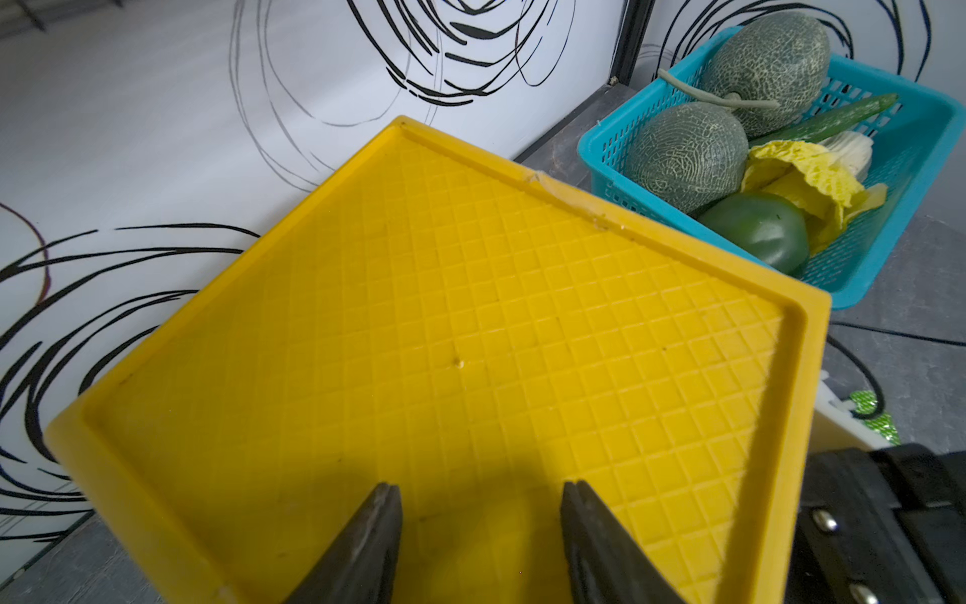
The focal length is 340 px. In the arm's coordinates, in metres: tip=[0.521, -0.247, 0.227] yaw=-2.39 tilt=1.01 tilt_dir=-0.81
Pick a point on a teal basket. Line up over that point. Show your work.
Teal basket: pixel (850, 260)
Going straight down, the gripper lands at: (480, 496)
Gap right in the image ≈ 0.309 m
Gap up in the image ≈ 0.166 m
Image right, in the arm's axes = (cos(yaw), sin(yaw)) = (cos(-2.39), sin(-2.39)) = (-0.731, -0.683)
Image up, in the arm's axes = (-sin(yaw), cos(yaw)) = (0.683, -0.731)
Move = gap right × image right + gap up × image up = 0.309 × (-0.731, -0.683) + 0.166 × (0.683, -0.731) = (-0.113, -0.332) m
New position = tip + move = (0.521, -0.247) + (-0.113, -0.332) = (0.408, -0.579) m
Length of the move = √((-0.113)² + (-0.332)²) = 0.351 m
Already lined up (within 0.02 m)? 0.351 ≥ 0.02, so no
